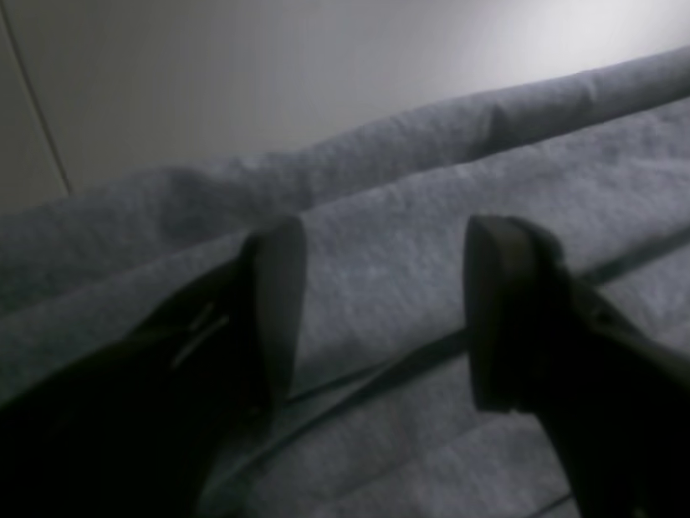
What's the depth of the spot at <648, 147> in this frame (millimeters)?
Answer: 185 millimeters, roughly.
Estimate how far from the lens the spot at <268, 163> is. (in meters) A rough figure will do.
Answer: Looks like 0.14 meters.
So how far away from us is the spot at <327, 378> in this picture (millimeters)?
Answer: Close to 131 millimeters.
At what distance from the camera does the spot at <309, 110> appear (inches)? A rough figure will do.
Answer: Roughly 6 inches.
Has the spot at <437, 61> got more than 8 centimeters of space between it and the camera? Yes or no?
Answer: yes
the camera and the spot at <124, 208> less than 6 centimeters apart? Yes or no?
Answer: no
